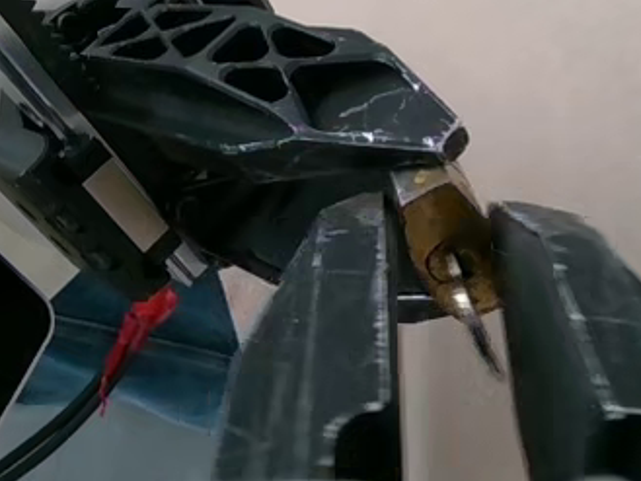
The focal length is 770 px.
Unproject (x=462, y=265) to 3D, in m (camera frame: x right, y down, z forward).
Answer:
(0.020, 0.003, 0.105)

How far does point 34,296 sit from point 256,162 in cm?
6.0

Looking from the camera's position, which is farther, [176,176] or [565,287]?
[176,176]

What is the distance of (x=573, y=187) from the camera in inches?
8.61

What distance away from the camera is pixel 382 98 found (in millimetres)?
110

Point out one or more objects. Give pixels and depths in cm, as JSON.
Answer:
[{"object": "key", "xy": [468, 306], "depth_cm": 10.4}]

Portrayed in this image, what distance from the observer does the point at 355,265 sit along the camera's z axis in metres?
0.08

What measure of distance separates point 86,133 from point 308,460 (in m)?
0.09

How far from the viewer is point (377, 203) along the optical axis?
99mm

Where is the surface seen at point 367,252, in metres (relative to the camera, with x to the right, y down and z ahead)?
(0.005, 0.001, 0.086)

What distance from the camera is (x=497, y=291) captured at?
0.10 m

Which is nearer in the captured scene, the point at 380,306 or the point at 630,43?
the point at 380,306

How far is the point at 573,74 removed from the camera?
0.23 metres

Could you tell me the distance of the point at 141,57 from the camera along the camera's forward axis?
14.0cm

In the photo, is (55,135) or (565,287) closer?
(565,287)

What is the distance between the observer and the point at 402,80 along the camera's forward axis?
111 millimetres

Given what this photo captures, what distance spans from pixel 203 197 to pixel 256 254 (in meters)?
0.01

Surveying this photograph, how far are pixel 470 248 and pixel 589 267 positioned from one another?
1.07 inches
